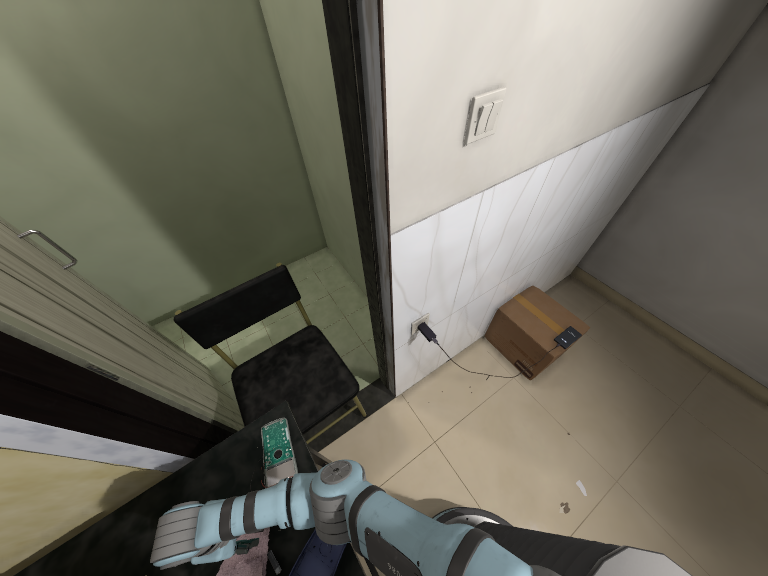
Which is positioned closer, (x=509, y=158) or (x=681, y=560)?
(x=509, y=158)

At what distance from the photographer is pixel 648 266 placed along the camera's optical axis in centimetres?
163.2

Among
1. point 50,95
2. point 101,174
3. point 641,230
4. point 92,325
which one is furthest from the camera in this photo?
point 641,230

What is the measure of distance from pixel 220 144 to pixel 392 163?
4.718 feet

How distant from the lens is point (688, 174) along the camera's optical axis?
1.319 m

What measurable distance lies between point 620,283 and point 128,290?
315.7cm

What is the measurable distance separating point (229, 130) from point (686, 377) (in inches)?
114.16

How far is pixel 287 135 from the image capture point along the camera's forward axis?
5.394 ft

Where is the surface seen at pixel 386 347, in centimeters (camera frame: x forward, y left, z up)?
(117.5, -1.1, -25.5)

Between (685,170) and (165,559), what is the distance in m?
2.201

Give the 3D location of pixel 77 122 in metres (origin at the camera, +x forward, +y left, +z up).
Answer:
(1.161, 1.299, 0.701)

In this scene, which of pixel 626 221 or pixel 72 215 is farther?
pixel 626 221

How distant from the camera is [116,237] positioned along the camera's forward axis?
1498 millimetres

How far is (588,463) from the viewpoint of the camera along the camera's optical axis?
1337 mm

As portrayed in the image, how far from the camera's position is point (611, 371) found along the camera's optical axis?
1.609 meters

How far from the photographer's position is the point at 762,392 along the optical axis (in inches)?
57.16

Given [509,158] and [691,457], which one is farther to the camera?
[691,457]

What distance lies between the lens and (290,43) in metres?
1.160

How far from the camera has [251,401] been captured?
113.7 centimetres

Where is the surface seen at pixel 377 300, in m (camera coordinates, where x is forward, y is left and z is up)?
(0.915, 0.022, -0.042)

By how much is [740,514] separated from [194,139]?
309.2 cm

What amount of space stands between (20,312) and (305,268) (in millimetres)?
1718

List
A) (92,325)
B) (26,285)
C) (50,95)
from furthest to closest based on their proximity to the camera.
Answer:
(50,95), (92,325), (26,285)
